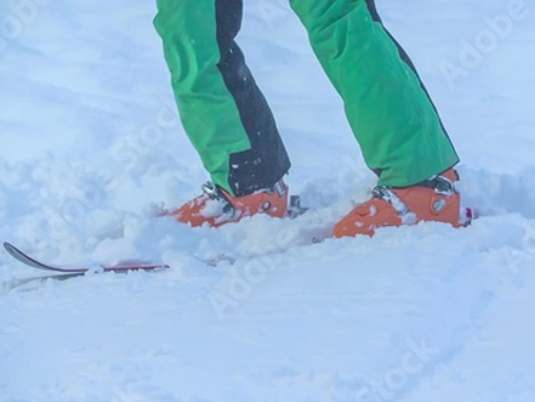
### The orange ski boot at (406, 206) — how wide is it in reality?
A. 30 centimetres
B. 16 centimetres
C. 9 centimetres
C

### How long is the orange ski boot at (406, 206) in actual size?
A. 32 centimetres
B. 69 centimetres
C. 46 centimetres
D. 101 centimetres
A

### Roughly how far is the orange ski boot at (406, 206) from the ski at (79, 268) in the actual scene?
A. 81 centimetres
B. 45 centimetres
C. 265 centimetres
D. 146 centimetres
A

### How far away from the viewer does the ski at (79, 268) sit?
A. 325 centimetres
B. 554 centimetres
A

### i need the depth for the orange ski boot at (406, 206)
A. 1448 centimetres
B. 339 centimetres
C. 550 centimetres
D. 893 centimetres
B

